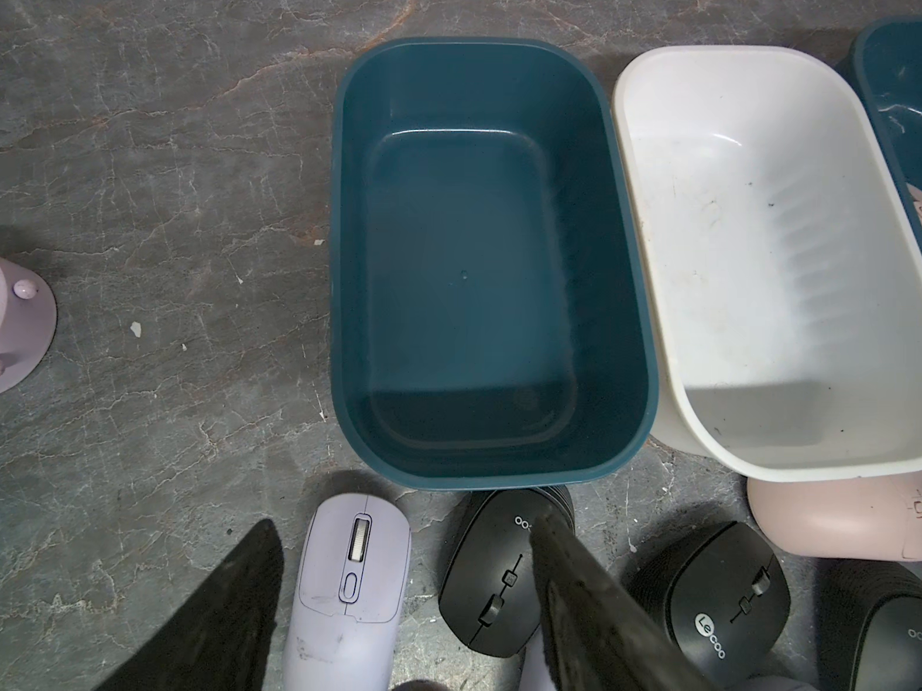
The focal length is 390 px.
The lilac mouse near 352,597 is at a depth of 19.6 cm.
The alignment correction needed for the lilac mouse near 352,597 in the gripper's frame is 2.8 cm to the left and 11.4 cm down.
